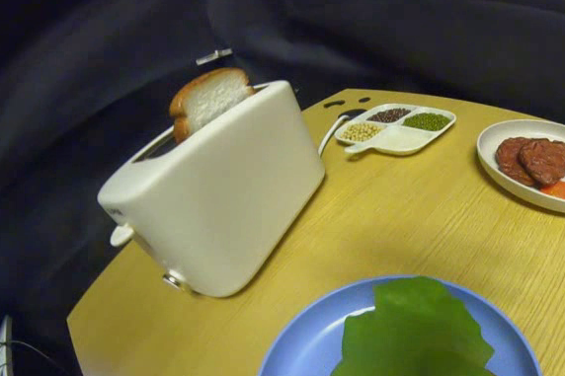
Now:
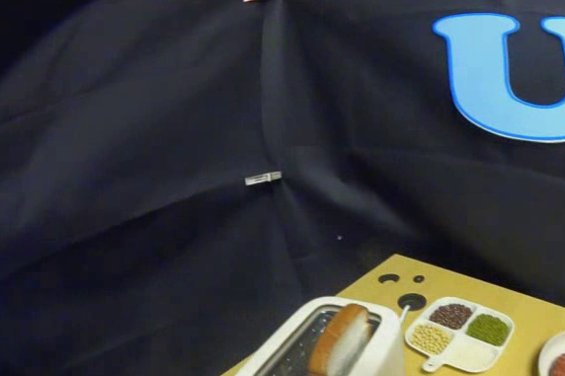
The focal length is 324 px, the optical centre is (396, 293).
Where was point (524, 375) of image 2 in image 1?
[465, 156]
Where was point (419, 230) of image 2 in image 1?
[370, 68]
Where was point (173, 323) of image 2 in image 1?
hidden
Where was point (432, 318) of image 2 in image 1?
[367, 119]
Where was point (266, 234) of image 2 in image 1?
hidden
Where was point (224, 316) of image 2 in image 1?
hidden
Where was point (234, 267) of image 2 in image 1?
hidden
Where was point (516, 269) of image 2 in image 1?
[467, 85]
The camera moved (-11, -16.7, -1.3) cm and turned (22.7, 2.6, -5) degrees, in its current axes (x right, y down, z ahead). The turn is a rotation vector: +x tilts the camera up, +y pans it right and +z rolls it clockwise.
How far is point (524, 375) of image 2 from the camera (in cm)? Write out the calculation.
In image 1: (465, 156)
Lens distortion: too large to triangulate
Depth by eye ≈ 44.0 cm
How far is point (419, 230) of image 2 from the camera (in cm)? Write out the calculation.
In image 1: (370, 68)
Lens distortion: too large to triangulate
Depth by eye ≈ 74.9 cm
